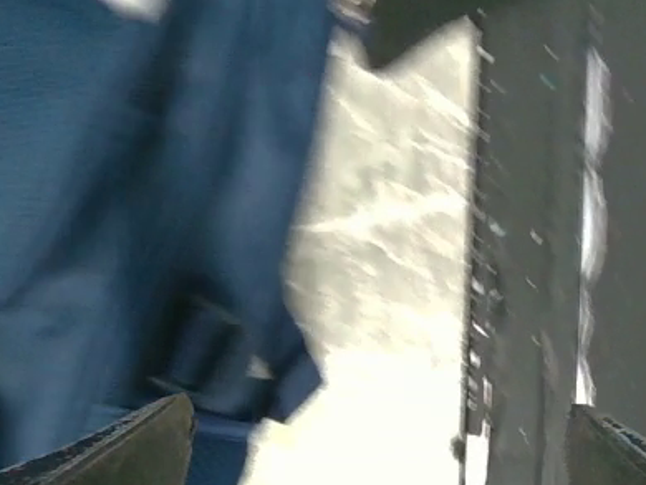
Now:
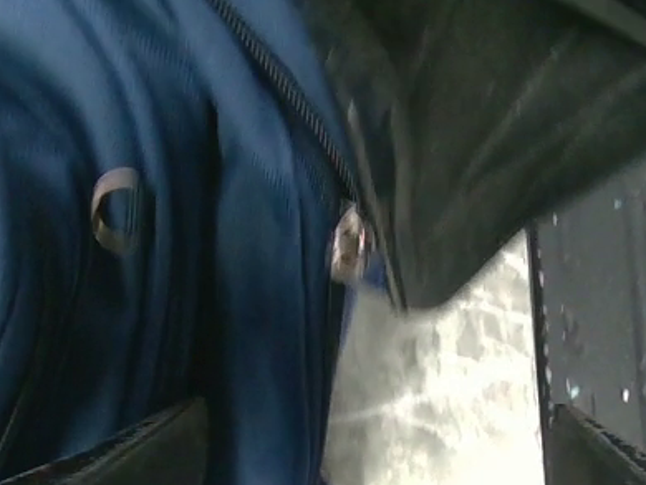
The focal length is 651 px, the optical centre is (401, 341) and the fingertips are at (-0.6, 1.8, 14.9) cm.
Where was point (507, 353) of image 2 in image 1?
[446, 190]
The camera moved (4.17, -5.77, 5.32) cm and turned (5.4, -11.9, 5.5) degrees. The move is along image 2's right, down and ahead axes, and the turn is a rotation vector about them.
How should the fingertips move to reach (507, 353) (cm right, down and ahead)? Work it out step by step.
Match in image 1: (446, 190)
Lens distortion: small
Without the rotation = (446, 190) rotated by (-5.4, 11.9, -5.5) degrees = (571, 239)
Parallax in y = 239 − 353 = -114 px
Pixels from centre = 239 − 341 = -102 px
Depth = (focal length × move down − pixels from centre × move ahead) ÷ parallax = (651 × (-5.77) − (-102) × 5.32) ÷ (-114) = (-3756.27 − (-542.64)) ÷ (-114) = -3213.63 ÷ (-114) = 28.2 cm
Right of the camera = (x − centre x) × depth ÷ focal length = (507 − 401) × 28.2 ÷ 651 = 4.6 cm
Down from the camera = (y − centre y) × depth ÷ focal length = (353 − 341) × 28.2 ÷ 651 = 0.5 cm
Offset = (right, down, depth) − fingertips = (4.6, 0.5, 28.2) − (-0.6, 1.8, 14.9) = (5.2, -1.3, 13.3) cm
Would closing now pinch that exact spot? no
